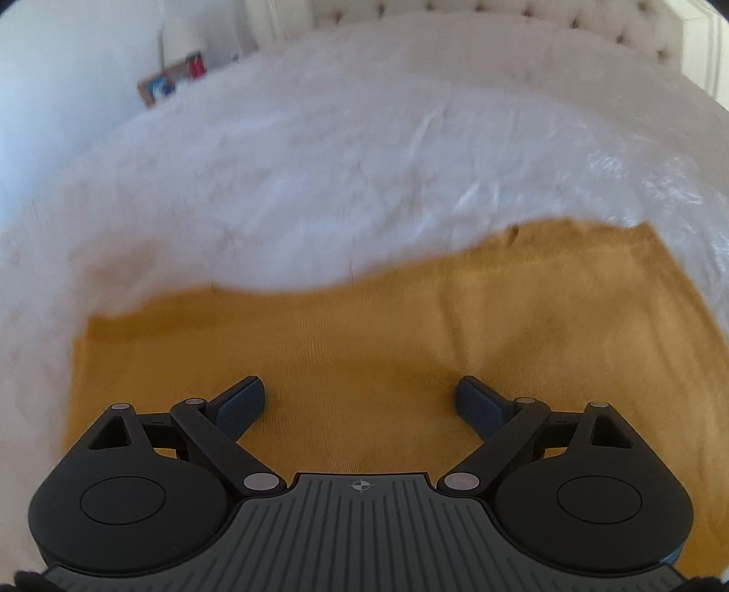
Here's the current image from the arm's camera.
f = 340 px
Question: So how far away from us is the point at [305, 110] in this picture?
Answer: That's 404 mm.

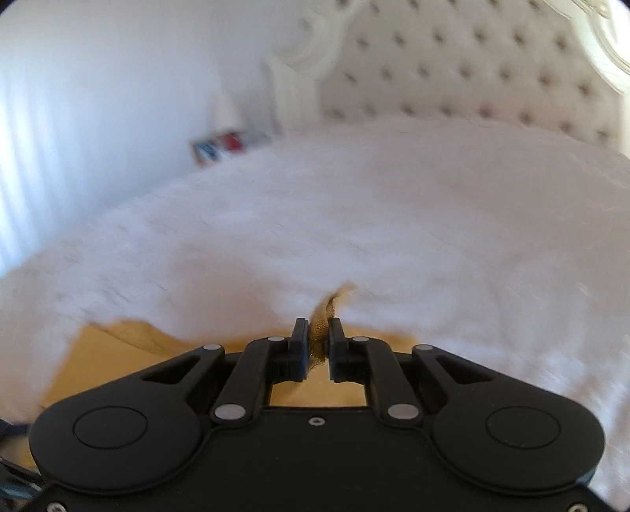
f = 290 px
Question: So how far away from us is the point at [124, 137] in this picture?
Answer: That's 1173 mm.

